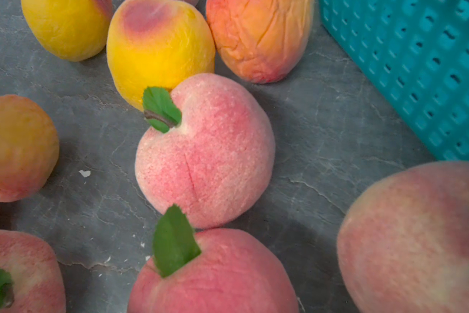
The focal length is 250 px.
**Question:** On which side of the yellow peach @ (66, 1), right or left as the camera sees it, should a brace go so it doesn't tip when the gripper pushes it sideways? Format: JSON
**Answer:** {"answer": "left"}

**Question:** Measured horizontally, which side edge of the photo is a shorter distance from the teal basket @ (445, 18): right or left? Format: JSON
**Answer:** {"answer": "right"}

